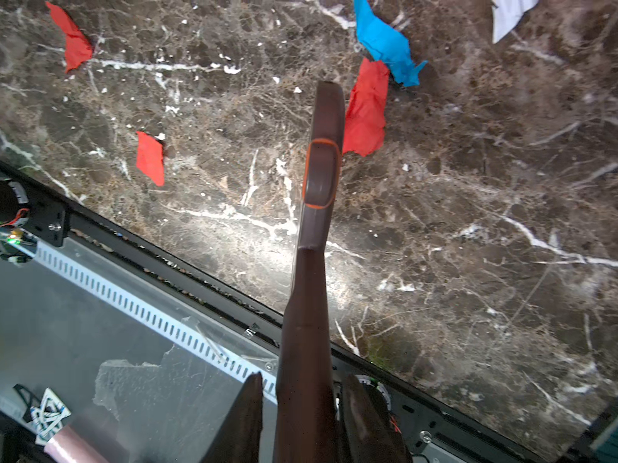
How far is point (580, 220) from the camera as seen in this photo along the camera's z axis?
0.28 metres

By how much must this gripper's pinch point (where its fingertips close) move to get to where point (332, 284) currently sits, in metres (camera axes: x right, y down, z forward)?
(0.035, 0.013, 0.246)

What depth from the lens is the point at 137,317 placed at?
40.5cm

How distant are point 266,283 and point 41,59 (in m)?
0.43

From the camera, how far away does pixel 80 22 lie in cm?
34.1

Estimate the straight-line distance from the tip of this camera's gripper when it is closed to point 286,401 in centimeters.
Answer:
1.3

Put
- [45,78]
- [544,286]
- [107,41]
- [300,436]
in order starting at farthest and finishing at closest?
[45,78]
[107,41]
[544,286]
[300,436]

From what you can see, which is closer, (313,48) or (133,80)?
(313,48)

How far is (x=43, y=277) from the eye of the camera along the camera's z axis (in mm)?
429

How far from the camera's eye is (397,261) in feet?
1.05

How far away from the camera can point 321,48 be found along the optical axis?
0.30m

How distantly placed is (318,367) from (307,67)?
0.30 m

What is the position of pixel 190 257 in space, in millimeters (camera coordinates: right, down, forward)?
(-174, 37, 371)

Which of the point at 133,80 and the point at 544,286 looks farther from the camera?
the point at 133,80

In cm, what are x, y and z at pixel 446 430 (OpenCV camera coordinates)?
(18.0, 24.6, 34.1)

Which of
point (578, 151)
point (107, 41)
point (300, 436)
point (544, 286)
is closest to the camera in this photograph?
point (300, 436)

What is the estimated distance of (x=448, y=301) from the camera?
31.6 cm

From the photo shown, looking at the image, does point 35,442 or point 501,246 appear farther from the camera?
point 35,442

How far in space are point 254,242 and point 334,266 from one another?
0.365 feet

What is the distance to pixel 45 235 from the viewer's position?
0.40 m

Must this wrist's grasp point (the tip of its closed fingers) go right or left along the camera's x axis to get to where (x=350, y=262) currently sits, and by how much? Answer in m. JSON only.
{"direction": "right", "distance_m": 0.056}

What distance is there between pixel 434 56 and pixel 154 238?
41.1cm

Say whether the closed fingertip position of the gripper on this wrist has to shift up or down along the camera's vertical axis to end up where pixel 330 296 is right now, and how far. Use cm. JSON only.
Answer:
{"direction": "down", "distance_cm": 2.8}

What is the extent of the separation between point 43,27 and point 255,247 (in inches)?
15.97

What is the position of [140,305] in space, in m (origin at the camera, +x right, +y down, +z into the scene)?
(-0.269, 0.111, 0.399)

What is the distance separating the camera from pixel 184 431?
0.43 m

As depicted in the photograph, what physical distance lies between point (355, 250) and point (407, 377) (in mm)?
187
